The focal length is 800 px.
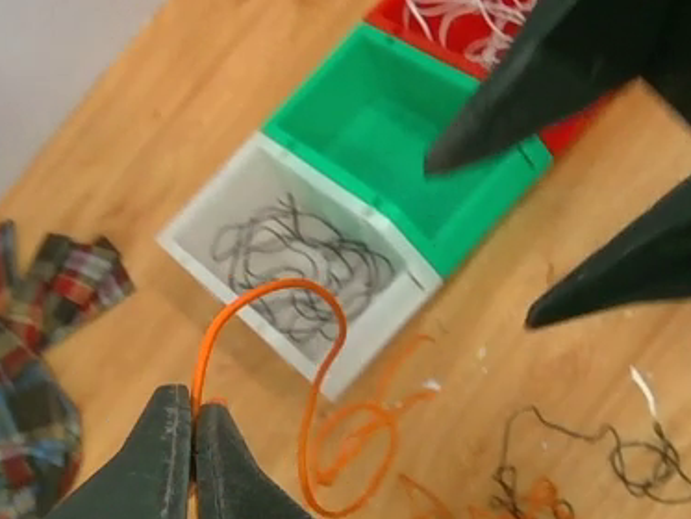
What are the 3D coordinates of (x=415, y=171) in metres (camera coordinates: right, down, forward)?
(0.054, -0.071, 0.680)

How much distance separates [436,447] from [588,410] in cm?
10.3

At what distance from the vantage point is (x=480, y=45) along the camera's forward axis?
0.670 m

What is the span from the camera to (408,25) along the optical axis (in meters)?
0.661

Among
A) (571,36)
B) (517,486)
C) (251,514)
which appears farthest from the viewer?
(517,486)

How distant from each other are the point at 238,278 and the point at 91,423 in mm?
176

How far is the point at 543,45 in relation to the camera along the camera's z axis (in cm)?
23.7

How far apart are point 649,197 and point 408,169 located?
177mm

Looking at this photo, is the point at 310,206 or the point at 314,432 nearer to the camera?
the point at 314,432

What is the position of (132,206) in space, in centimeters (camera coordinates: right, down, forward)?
(-20.1, -5.0, 74.0)

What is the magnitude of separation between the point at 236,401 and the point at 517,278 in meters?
0.233

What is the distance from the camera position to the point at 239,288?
25.99 inches

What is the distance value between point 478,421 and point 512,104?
1.223 ft

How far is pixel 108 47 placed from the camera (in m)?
0.818

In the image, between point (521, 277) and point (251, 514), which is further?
point (521, 277)

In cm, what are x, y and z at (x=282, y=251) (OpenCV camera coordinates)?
(-5.4, -0.7, 66.9)

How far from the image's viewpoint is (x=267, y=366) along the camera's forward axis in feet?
2.091

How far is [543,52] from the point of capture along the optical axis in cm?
24.0

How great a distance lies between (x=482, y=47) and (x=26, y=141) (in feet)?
1.458

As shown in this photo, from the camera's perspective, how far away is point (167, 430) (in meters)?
0.116

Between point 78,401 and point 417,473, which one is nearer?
point 417,473

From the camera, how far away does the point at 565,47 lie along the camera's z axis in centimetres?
24.2

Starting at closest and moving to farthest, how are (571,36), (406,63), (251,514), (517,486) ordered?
(251,514) < (571,36) < (517,486) < (406,63)
